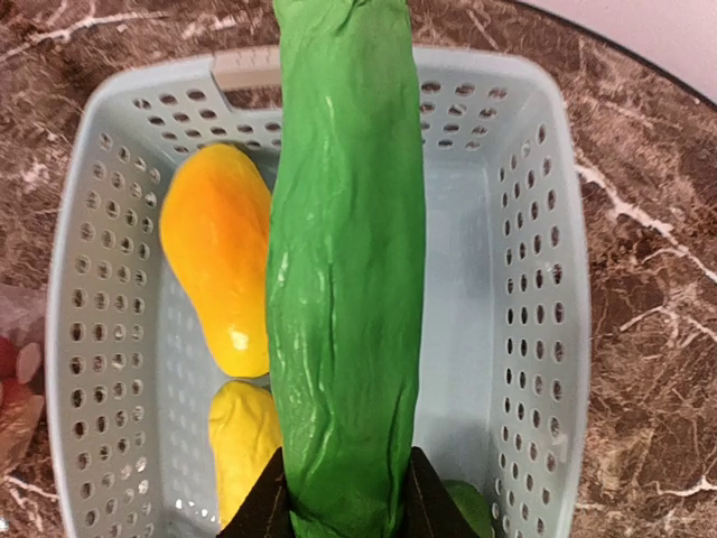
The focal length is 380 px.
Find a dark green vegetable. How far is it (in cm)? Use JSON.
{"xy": [347, 243], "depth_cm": 6.5}
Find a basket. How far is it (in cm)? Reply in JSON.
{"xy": [136, 378], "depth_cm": 17.9}
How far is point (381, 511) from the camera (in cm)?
7.2
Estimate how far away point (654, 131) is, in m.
0.216
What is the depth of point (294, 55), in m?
0.066
